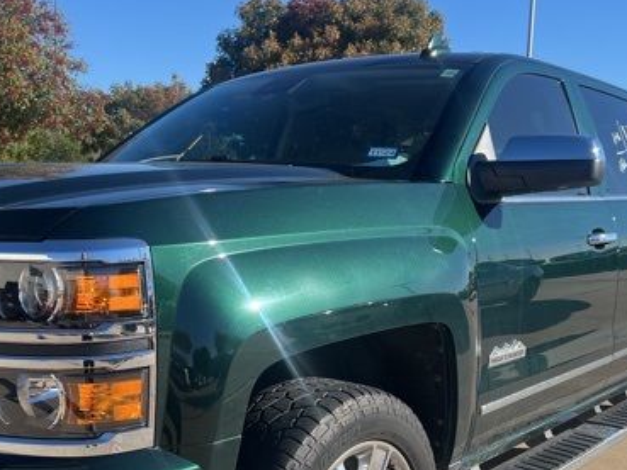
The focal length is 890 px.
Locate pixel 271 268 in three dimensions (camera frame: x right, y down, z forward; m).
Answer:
(-0.10, 0.08, 2.18)

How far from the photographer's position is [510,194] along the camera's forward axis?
299 cm

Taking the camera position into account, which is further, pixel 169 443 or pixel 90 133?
pixel 90 133

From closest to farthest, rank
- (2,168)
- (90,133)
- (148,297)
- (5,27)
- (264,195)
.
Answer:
1. (148,297)
2. (264,195)
3. (2,168)
4. (5,27)
5. (90,133)

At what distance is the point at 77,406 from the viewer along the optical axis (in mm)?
1875

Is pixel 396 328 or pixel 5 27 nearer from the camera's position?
pixel 396 328

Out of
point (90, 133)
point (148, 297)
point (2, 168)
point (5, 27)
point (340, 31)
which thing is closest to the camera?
point (148, 297)

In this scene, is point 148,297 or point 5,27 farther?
point 5,27

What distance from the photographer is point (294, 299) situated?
2.20 m

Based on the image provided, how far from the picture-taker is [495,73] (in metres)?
3.44

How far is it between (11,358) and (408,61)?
2.30 m

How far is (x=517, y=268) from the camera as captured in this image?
3089 mm

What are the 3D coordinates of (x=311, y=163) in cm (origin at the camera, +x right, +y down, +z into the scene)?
(-1, -26, 323)

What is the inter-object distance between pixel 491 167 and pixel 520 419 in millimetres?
1028

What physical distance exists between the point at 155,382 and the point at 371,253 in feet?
2.61

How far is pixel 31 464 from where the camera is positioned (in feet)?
6.10

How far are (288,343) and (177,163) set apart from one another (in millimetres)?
1272

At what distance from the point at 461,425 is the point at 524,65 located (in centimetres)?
159

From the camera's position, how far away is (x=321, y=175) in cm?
290

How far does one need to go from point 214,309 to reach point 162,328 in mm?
137

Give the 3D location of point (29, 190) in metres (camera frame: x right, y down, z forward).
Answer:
(-0.69, -0.11, 2.16)

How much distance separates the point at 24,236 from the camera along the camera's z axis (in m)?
1.91

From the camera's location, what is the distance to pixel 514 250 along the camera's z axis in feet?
10.1
